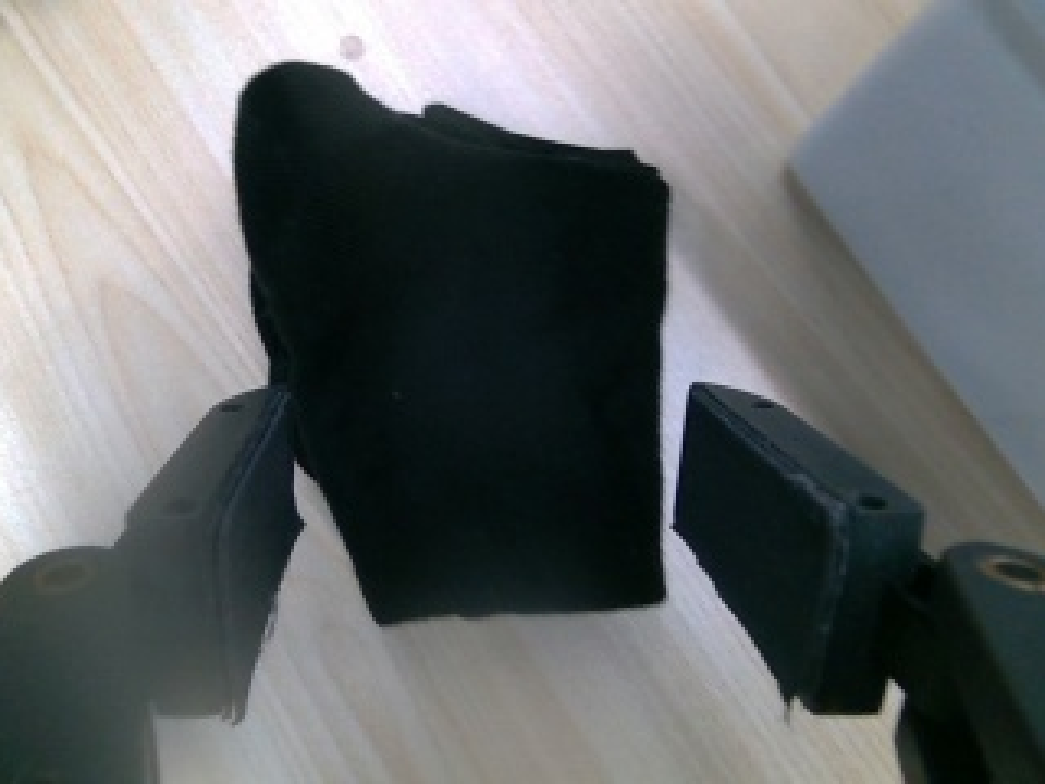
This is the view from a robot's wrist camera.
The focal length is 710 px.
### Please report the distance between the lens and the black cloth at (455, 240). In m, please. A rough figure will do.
0.16 m.

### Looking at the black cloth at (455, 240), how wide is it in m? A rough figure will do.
0.09 m.

